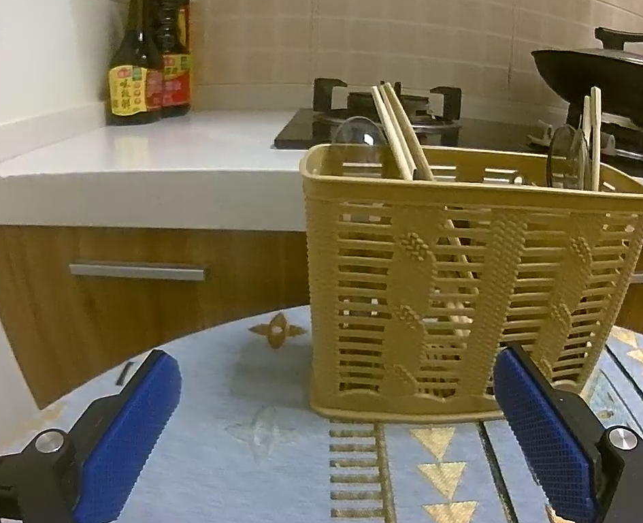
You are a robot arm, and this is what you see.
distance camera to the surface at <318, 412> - 23.9cm.
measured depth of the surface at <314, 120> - 56.3cm.
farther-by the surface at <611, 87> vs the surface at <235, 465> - 29.1cm.
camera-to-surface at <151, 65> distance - 59.3cm.
